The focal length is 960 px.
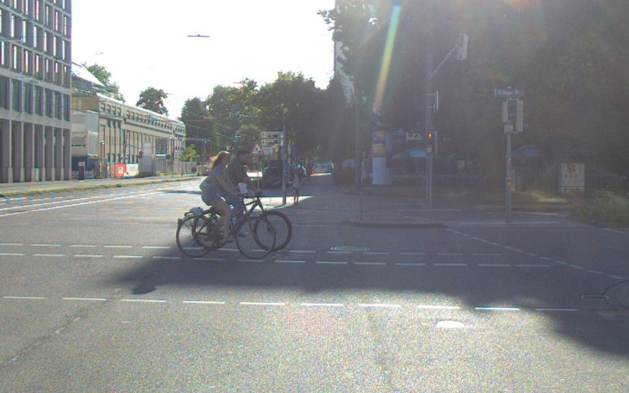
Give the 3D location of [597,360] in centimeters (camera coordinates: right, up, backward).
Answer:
(246, -135, -826)

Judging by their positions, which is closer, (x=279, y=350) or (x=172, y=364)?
(x=172, y=364)

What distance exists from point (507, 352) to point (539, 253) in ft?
32.0

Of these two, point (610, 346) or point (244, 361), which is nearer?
point (244, 361)

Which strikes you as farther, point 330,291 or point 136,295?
point 330,291

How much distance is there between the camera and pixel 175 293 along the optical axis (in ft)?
39.6

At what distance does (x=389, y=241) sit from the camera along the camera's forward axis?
66.9ft

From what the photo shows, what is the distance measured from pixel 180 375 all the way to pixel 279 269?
7504mm

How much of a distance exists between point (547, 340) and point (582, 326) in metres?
0.97

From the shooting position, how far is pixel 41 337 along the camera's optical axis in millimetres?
8895

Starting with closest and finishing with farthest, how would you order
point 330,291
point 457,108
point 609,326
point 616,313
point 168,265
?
point 609,326 < point 616,313 < point 330,291 < point 168,265 < point 457,108

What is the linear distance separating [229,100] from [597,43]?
4271 centimetres

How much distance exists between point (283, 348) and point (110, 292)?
4.15m

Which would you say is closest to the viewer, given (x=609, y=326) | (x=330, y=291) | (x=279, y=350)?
(x=279, y=350)

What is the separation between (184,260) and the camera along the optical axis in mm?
16113

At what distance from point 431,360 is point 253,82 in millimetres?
71979

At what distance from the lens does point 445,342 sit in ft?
29.6

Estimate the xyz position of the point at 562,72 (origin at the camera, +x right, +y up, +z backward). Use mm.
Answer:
(11100, 5278, -42289)

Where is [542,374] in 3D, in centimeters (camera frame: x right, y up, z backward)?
(179, -133, -747)

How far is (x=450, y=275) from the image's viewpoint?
1454 cm

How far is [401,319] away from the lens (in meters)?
10.4

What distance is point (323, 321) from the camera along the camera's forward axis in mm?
10190

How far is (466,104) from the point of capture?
144ft
